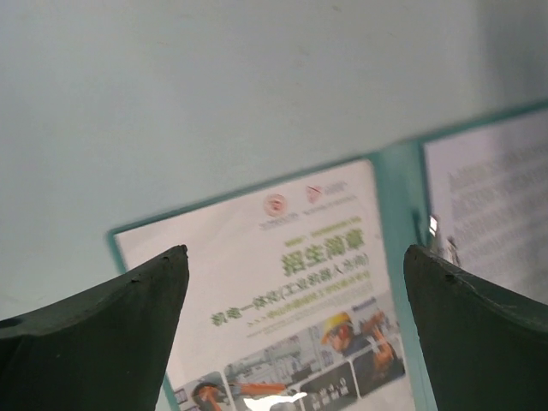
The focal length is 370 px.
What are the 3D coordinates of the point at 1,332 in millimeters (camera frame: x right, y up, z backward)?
(-47, -22, -66)

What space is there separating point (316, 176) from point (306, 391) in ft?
0.640

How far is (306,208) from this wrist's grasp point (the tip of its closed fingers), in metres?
0.162

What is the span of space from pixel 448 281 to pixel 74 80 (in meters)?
0.249

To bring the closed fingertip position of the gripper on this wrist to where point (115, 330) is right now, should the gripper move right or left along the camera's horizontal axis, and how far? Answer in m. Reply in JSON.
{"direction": "left", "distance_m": 0.047}

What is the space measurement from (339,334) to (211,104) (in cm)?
22.9

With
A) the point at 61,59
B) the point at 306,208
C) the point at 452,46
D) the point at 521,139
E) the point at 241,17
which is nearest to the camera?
the point at 61,59

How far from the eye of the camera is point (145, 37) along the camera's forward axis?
0.254 meters

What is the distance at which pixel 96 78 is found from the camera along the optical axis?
24.8cm

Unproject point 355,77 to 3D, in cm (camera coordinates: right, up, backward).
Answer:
(7.0, 11.0, -31.1)

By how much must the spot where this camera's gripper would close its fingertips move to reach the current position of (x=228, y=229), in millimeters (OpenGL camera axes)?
(-44, 1, -140)

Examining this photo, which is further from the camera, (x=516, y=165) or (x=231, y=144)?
(x=516, y=165)

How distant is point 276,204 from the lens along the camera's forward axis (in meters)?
0.300

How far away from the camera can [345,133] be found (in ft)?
1.030

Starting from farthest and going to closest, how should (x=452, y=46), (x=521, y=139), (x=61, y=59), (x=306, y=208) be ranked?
(x=521, y=139)
(x=452, y=46)
(x=306, y=208)
(x=61, y=59)

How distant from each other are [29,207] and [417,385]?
0.383 m

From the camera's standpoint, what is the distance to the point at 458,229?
36.5 cm

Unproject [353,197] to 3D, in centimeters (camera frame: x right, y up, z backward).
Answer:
(7.0, 0.7, -32.2)

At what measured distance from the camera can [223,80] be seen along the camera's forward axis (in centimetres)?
27.5

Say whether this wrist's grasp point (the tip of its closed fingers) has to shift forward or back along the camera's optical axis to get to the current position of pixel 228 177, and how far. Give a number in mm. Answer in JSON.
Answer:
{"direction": "forward", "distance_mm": 136}

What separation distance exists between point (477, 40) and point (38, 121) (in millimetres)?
383

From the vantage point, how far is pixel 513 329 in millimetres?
69

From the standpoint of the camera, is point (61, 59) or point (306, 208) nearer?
point (61, 59)

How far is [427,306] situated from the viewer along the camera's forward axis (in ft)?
0.384

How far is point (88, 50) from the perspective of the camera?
24.4 cm

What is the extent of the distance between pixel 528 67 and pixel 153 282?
44.5cm

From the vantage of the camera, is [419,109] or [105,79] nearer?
[105,79]
